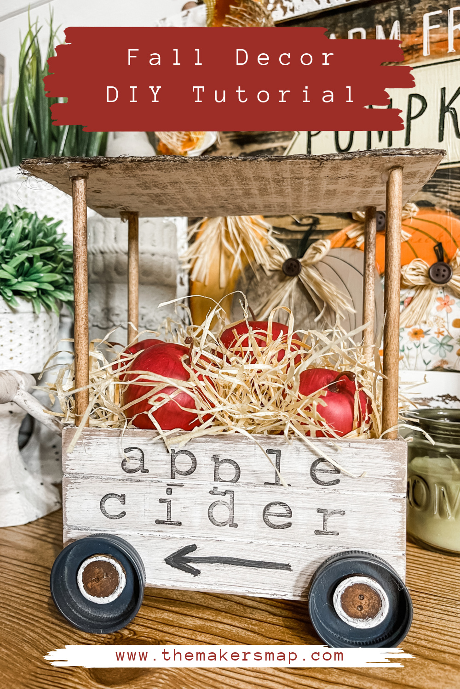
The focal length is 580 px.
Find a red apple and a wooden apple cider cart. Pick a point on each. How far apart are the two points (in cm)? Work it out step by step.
Red apple: at (166, 369), depth: about 40.7 cm
Wooden apple cider cart: at (232, 476), depth: about 38.6 cm
Difference in the image plane: about 8.5 cm
Depth difference = 40.7 - 38.6 = 2.1 cm
Straight-line distance = sqrt(difference in the image plane^2 + depth difference^2) = sqrt(8.5^2 + 2.1^2) = 8.8 cm
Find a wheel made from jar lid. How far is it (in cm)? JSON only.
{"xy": [359, 601], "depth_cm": 36.6}
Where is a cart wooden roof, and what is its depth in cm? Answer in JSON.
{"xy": [238, 183], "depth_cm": 41.1}
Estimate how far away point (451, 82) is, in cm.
57.4
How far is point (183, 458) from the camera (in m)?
0.390
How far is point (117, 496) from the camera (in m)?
0.398
